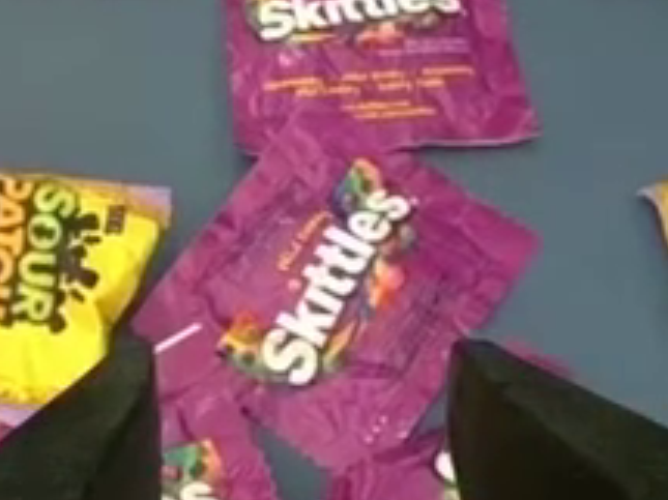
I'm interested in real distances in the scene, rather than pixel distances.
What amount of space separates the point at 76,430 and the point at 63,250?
163 mm

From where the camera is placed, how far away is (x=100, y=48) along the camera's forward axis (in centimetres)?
28.9

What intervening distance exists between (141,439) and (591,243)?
19.8 cm

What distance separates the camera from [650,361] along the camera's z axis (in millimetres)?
256

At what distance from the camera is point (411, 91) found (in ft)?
0.930

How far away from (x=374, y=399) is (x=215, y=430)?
39mm

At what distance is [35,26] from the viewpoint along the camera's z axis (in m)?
0.291

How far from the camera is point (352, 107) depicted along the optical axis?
281 millimetres

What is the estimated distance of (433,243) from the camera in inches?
10.38

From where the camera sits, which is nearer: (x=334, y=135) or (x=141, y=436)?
(x=141, y=436)

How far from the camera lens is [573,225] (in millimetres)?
271

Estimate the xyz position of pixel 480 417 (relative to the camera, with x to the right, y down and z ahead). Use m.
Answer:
(0.013, 0.016, 0.096)

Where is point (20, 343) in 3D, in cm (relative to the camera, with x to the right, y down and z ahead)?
(-7.6, 2.2, 23.5)

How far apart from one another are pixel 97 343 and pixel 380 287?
0.072 m

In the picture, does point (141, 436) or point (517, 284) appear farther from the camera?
point (517, 284)

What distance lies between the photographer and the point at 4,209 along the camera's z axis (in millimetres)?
237

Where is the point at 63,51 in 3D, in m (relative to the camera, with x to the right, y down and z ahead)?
(-0.080, -0.058, 0.288)

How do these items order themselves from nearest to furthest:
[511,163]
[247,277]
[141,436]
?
[141,436] → [247,277] → [511,163]

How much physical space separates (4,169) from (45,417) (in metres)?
0.203

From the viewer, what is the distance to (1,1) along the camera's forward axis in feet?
0.966

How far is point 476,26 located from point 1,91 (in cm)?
13.8

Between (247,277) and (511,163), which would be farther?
(511,163)

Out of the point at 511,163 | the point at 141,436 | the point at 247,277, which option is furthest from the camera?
the point at 511,163
